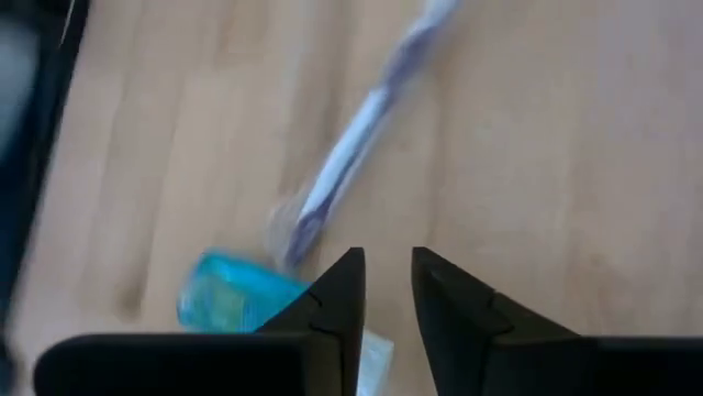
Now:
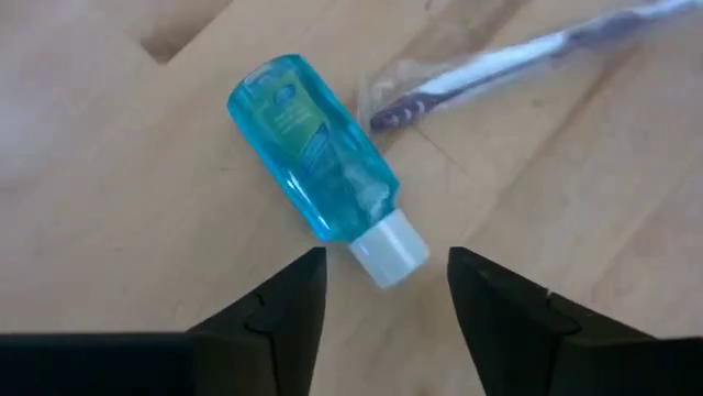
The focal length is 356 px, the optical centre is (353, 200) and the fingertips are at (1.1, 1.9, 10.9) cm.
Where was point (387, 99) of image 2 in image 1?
[289, 235]
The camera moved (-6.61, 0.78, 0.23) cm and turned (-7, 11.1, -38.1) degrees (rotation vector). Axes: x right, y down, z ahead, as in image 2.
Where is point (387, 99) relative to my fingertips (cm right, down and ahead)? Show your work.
Match in image 1: (289, 235)
Lens distortion: small
Without the rotation = (289, 235) rotated by (7, -11.1, 38.1) degrees = (225, 122)
Disparity in x = 225 − 387 = -162 px
Pixels from centre = 225 − 353 = -128 px
Depth = (focal length × move right − pixels from centre × move ahead) ÷ disparity = (356 × (-6.61) − (-128) × 0.23) ÷ (-162) = (-2353.16 − (-29.44)) ÷ (-162) = -2323.72 ÷ (-162) = 14.3 cm
Right of the camera = (x − centre x) × depth ÷ focal length = (387 − 353) × 14.3 ÷ 356 = 1.4 cm
Down from the camera = (y − centre y) × depth ÷ focal length = (99 − 200) × 14.3 ÷ 356 = -4.1 cm
Offset = (right, down, depth) − fingertips = (1.4, -4.1, 14.3) − (1.1, 1.9, 10.9) = (0.3, -6.0, 3.4) cm
Is that point where the fingertips would close? no
